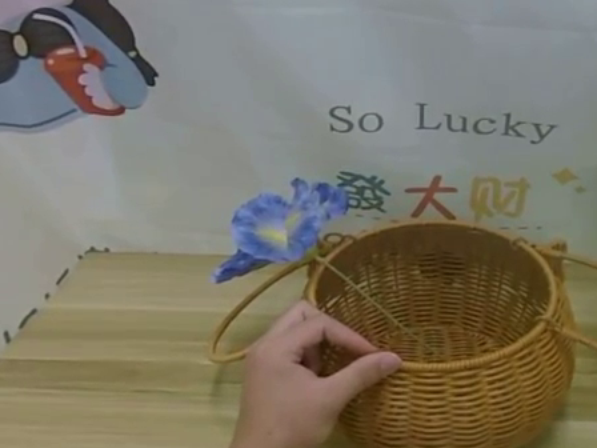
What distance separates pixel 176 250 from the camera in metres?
0.857

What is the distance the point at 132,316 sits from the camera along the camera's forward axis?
2.537ft

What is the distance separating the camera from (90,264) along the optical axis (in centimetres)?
85.8

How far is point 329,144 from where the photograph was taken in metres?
0.675

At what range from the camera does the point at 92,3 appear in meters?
0.644

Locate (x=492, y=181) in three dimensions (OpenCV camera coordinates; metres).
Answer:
(0.195, -0.047, 0.674)

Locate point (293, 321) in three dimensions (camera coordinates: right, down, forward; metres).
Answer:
(-0.002, 0.074, 0.492)

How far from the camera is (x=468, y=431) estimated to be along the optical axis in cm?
48.4

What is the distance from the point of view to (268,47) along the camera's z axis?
610 millimetres

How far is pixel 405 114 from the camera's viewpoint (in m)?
0.631

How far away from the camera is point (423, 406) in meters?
0.479

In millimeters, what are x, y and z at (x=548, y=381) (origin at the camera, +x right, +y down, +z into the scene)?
(182, 129, 492)
